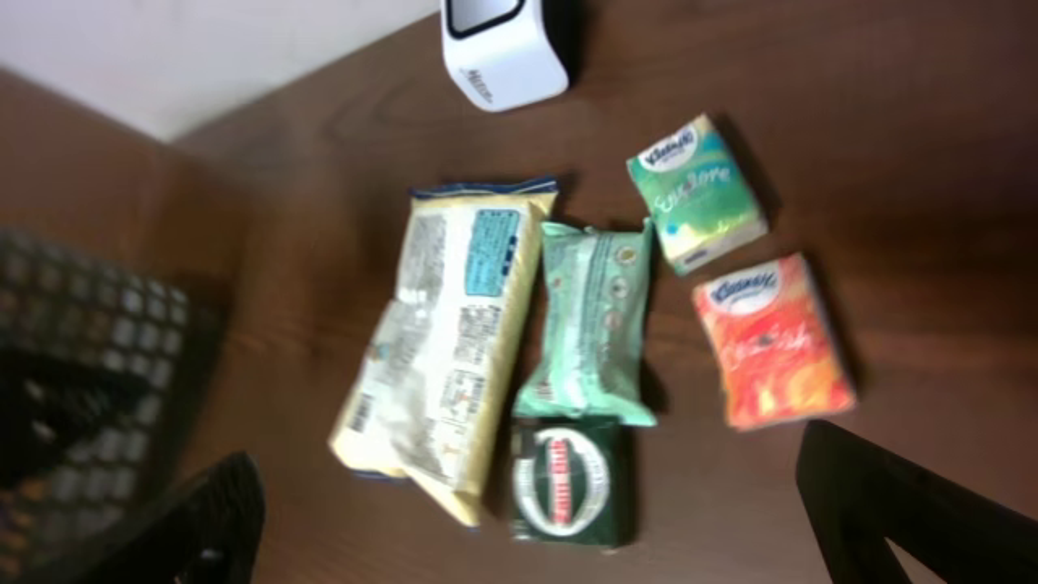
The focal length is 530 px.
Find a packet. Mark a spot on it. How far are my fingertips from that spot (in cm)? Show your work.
Where the fingertips would meet: at (512, 482), depth ≈ 9.5 cm
Packet: at (416, 427), depth ≈ 32.5 cm
Forward = object depth − fingertip depth = 32.5 − 9.5 = 23.0 cm
Right of the fingertips ≈ -6.0 cm
Down from the fingertips ≈ 5.0 cm
Distance = √(forward² + right² + down²) = √(23.0² + (-6.0)² + 5.0²) = 24.3 cm
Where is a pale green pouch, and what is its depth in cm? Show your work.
Pixel: (581, 383)
Opposite edges: (581, 230), (584, 413)
Size in the image = √((584 − 581)² + (413 − 230)²) = 183 px
Actual size ≈ 10.6 cm
Depth = focal length × actual size / size in the image = 530 × 10.6 / 183 = 30.7 cm
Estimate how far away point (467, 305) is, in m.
0.341
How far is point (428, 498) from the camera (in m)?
0.358
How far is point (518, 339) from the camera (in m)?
0.345
